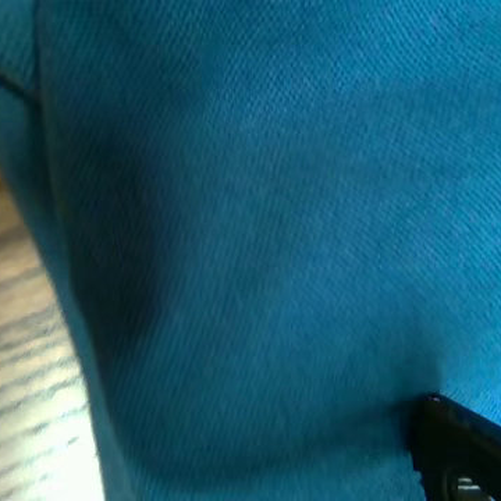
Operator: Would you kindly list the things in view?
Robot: Blue fabric, a wood-grain surface, a black object
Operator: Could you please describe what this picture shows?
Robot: A close-up of blue woven fabric fills most of the view, with a light brown wood-grain surface at the left and part of a black object at the lower right.
Operator: Which side of the fingers is the point located at [313, 209] on, and how far over?
Robot: Right: 0.9 in
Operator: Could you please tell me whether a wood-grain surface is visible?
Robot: Yes, it is.
